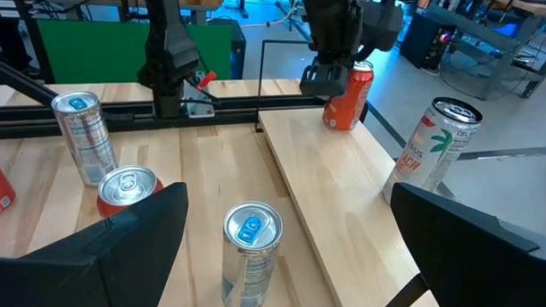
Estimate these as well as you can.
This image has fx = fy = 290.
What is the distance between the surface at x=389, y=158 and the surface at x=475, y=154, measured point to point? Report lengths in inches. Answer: I'd say 80.4in.
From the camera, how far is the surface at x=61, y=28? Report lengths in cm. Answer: The camera is 119.7cm from the surface at x=61, y=28.
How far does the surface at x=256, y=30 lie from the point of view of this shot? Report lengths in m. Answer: 3.474m from the camera.
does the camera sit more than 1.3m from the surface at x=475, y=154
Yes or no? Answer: yes
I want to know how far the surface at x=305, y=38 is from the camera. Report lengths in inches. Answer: Roughly 134.2in.
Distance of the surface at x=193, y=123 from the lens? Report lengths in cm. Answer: Around 56.8cm.
